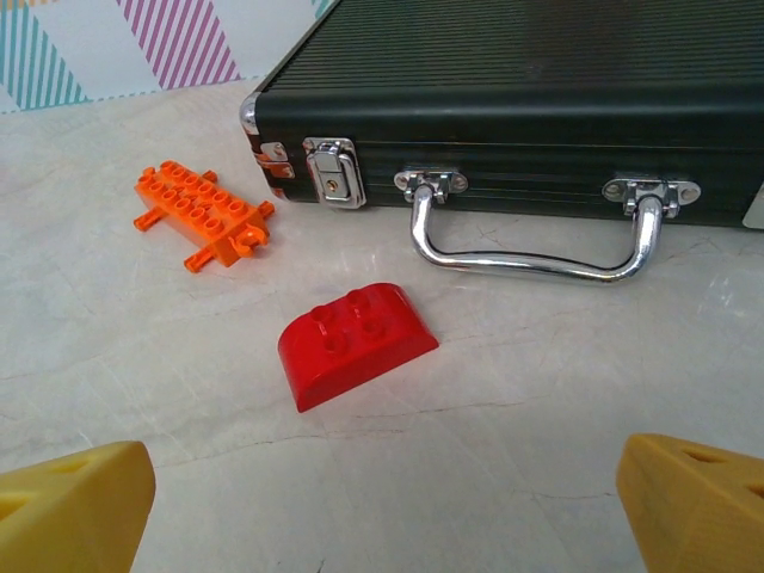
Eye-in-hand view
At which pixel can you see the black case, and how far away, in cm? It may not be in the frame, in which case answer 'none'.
x=513, y=108, 19 centimeters
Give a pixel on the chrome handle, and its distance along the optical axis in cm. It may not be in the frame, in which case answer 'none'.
x=531, y=262, 20 centimeters
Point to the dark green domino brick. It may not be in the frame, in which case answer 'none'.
none
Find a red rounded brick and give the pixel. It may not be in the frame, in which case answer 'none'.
x=356, y=344
